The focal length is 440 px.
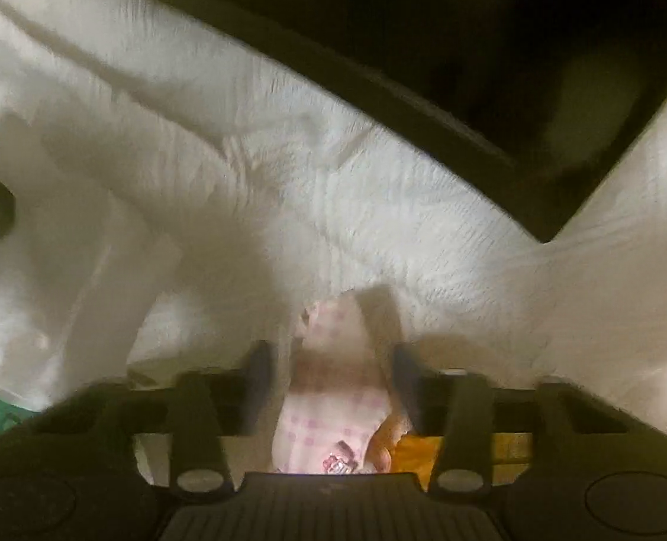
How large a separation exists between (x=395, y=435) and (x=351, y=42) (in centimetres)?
13.4

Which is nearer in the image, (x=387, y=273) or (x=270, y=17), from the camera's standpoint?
(x=270, y=17)

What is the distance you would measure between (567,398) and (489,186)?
0.059 meters

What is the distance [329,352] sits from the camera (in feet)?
0.553

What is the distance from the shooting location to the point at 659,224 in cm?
14.4

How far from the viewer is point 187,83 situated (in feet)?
0.619

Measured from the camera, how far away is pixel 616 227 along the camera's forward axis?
15.3 cm

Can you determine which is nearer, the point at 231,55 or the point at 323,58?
the point at 323,58

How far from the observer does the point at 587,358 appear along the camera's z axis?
0.538 feet

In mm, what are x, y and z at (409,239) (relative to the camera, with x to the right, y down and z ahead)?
(33, -13, 186)

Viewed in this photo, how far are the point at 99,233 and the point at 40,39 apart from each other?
14.6 centimetres

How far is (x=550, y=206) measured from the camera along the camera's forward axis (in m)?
0.101

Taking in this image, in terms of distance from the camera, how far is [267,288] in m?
0.189

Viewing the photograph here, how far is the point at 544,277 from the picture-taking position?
168mm

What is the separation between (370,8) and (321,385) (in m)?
0.130

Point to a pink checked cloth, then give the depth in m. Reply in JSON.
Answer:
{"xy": [338, 380], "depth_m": 0.165}

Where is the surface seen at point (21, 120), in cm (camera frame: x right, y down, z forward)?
(-16.2, -7.5, 17.7)

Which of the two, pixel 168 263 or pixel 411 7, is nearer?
pixel 411 7
